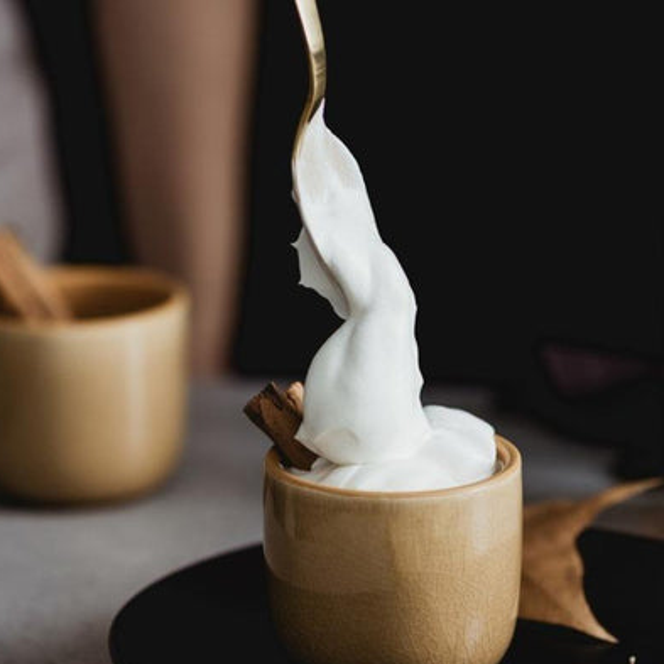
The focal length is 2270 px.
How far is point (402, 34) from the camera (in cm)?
108.0
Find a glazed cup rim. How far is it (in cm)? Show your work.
Pixel: (445, 492)
Endpoints: (266, 475), (519, 468)
Apparent size = sqrt((519 - 266)^2 + (475 - 468)^2) = 253 px
Actual size: about 7.6 cm
Distance = focal length * actual size / apparent size = 2270 * 7.6 / 253 = 68.2 cm
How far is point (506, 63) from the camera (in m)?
1.058
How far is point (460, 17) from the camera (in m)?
1.070
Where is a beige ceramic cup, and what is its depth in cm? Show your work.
Pixel: (396, 576)
Endpoints: (267, 573), (517, 580)
Apparent size = sqrt((517 - 267)^2 + (580 - 573)^2) = 250 px
Actual size: about 7.3 cm
Distance = focal length * actual size / apparent size = 2270 * 7.3 / 250 = 66.3 cm
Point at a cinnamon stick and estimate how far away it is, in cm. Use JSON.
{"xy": [17, 279], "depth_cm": 93.2}
